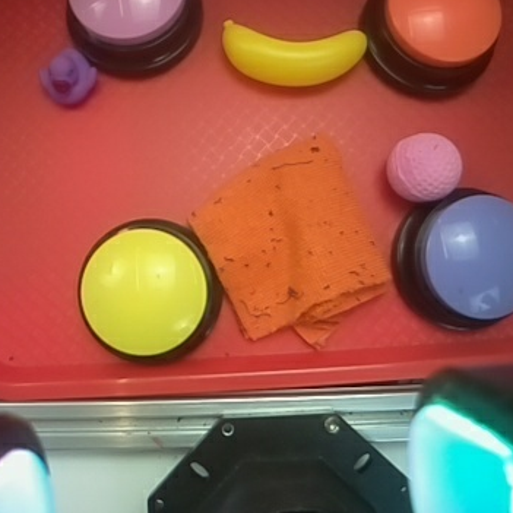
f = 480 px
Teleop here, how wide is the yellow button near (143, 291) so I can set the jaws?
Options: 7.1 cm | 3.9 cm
7.1 cm
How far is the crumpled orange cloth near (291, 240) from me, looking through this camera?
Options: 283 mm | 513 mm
283 mm
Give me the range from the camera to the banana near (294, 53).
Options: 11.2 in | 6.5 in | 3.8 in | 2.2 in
11.2 in
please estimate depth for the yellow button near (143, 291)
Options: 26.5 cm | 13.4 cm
26.5 cm
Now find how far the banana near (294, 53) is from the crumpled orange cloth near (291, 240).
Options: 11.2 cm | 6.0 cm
11.2 cm
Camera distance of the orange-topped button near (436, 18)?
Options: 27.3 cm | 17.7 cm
27.3 cm
